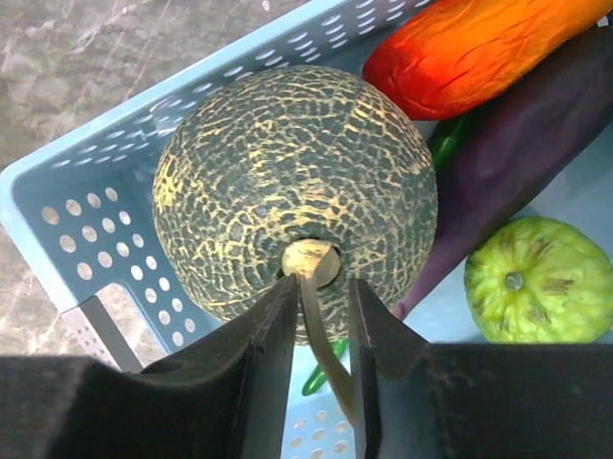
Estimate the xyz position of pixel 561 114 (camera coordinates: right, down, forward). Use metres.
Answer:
(0.114, -0.052, 0.186)

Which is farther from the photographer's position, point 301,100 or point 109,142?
point 109,142

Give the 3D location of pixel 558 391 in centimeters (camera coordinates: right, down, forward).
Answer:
(1.8, 1.2, 3.0)

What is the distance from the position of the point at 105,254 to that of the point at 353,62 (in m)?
0.164

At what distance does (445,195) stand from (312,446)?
0.536 feet

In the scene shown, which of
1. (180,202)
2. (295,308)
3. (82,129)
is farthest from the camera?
(82,129)

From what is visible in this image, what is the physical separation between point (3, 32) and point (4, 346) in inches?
8.13

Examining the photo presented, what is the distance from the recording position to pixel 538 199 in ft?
0.803

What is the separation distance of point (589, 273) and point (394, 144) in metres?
0.113

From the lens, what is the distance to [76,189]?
22.7 centimetres

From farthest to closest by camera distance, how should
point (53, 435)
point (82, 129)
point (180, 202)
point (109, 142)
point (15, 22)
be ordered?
1. point (15, 22)
2. point (109, 142)
3. point (82, 129)
4. point (180, 202)
5. point (53, 435)

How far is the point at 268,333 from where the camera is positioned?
95 millimetres

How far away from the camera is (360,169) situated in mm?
146

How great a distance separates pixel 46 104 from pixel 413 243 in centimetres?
23.6

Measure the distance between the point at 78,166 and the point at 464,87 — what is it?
0.184 meters

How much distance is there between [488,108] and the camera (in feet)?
0.687

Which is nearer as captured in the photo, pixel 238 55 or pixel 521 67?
pixel 238 55

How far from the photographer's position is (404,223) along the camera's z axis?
0.154 m

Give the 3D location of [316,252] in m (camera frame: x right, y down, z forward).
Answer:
(0.003, 0.007, 0.141)

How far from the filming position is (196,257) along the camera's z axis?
155mm

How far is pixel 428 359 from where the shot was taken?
33 mm

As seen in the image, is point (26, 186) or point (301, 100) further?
point (26, 186)

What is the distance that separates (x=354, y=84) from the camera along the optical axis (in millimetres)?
159
